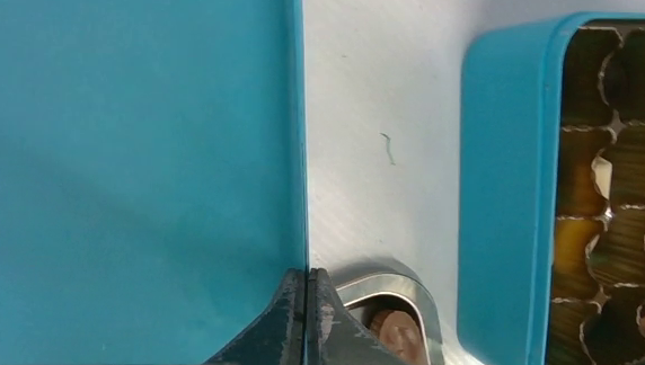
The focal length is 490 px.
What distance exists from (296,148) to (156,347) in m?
0.075

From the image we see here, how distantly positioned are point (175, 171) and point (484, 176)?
15.7cm

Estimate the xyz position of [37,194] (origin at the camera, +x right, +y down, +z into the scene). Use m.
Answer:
(-0.084, 0.004, 0.142)

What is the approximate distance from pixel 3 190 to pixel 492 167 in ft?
0.649

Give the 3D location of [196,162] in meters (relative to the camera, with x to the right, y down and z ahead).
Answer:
(-0.035, -0.005, 0.136)

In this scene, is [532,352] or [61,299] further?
[532,352]

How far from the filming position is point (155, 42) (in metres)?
0.131

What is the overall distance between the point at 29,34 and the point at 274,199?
8.1cm

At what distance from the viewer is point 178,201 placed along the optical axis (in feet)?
0.454

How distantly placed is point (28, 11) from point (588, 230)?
0.250 m

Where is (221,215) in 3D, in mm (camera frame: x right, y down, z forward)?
(-29, 10, 138)

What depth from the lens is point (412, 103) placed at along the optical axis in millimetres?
239

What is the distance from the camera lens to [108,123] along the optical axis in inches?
5.34

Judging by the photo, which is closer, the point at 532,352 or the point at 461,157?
the point at 532,352

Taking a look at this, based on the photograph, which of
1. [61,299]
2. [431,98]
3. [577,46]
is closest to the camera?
[61,299]

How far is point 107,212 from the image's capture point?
141mm

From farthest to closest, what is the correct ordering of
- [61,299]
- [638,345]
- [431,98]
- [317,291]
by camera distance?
[638,345] > [431,98] > [61,299] > [317,291]

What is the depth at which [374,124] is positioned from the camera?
23.4 cm

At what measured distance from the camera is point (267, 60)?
0.432 feet

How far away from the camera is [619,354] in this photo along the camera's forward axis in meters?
0.258

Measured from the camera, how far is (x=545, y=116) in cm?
20.2

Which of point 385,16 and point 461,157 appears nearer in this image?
point 385,16

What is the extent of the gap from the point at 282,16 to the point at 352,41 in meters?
0.097
